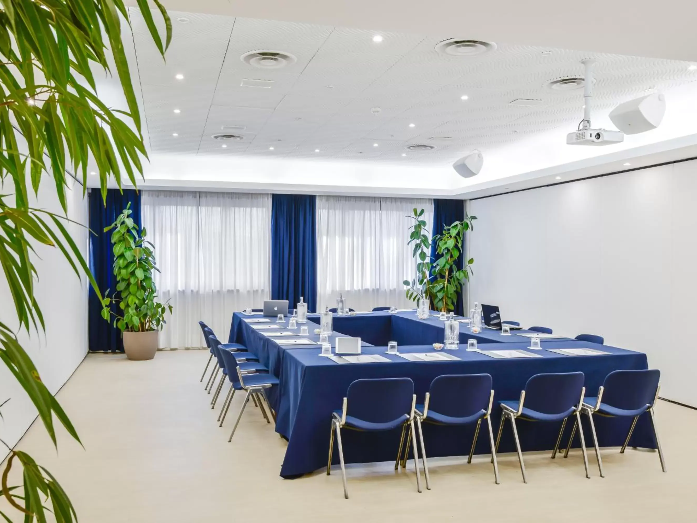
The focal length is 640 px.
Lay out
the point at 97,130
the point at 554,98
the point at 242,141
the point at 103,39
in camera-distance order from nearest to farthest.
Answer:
1. the point at 97,130
2. the point at 103,39
3. the point at 554,98
4. the point at 242,141

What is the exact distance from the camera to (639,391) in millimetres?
4563

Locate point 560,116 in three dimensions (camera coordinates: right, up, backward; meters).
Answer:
(2.37, 1.62, -7.13)

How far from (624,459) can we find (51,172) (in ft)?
19.0

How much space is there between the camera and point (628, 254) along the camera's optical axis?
766 cm

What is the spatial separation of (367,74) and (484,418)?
2.99 meters

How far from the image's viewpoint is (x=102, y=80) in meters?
5.64

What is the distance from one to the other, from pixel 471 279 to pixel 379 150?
11.7 feet

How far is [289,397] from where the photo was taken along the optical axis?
4.92m

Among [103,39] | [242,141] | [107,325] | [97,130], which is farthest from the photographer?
[107,325]

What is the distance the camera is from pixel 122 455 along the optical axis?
16.1ft

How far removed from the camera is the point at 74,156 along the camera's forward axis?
1209 millimetres

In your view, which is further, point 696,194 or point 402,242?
point 402,242

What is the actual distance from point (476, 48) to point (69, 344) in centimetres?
611

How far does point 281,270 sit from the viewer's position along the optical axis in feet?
36.5

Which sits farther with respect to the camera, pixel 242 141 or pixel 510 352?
pixel 242 141

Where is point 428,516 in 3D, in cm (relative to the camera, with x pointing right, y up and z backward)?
(48, -151, -378)

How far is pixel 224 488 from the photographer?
4.21 m

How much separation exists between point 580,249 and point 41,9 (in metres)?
8.35

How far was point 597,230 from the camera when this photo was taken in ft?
26.9

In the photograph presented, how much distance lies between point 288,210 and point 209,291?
1.94m

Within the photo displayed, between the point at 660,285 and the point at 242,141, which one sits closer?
the point at 660,285

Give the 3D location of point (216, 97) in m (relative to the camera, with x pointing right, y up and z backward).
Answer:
(-1.30, 1.62, -6.28)
